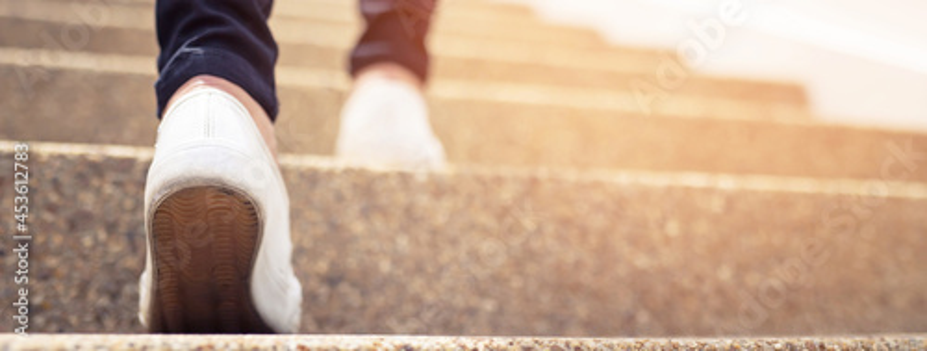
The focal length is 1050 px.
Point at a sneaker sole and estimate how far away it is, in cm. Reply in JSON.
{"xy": [204, 262], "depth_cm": 69.0}
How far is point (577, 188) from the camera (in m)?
1.00
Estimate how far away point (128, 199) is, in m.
0.88
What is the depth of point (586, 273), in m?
0.97
